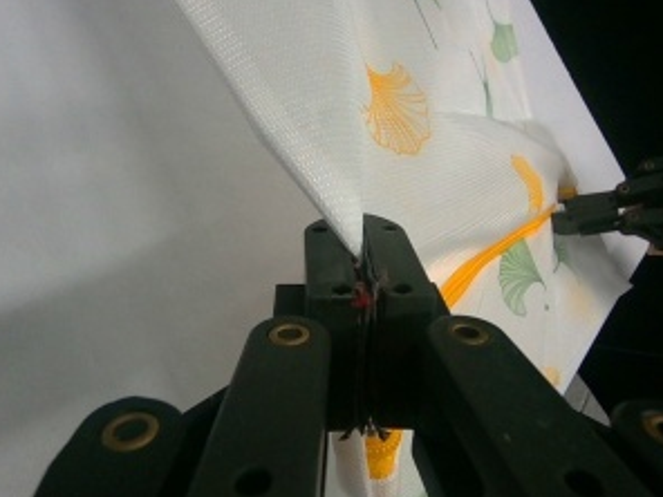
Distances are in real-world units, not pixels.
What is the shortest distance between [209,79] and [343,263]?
12.0 centimetres

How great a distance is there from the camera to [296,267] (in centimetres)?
18.5

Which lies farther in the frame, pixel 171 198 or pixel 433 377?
pixel 171 198

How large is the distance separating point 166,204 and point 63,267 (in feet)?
0.13

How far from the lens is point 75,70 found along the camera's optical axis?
146 mm

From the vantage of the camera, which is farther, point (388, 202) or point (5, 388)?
point (388, 202)

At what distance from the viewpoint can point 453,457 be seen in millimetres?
72

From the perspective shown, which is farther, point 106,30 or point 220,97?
point 220,97

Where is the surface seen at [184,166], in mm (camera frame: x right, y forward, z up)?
(-50, 163, 28)

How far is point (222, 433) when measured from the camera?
0.06 metres

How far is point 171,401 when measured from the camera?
0.14m

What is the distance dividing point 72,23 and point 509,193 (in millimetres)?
266

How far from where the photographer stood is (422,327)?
8.4cm

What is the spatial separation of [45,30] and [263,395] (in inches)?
5.59

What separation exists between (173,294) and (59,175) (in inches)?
1.84

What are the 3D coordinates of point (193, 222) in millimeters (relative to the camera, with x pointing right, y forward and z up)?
(-46, 159, 9)

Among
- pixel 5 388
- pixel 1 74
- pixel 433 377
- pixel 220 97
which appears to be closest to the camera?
pixel 433 377

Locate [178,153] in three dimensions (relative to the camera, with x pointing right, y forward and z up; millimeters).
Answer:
(-52, 163, 33)

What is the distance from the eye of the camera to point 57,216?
0.422 ft

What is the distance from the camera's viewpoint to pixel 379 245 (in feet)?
0.35

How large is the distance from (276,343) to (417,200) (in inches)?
7.52

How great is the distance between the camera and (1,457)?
0.342 ft

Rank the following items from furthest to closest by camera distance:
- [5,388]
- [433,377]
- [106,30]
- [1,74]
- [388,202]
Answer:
1. [388,202]
2. [106,30]
3. [1,74]
4. [5,388]
5. [433,377]
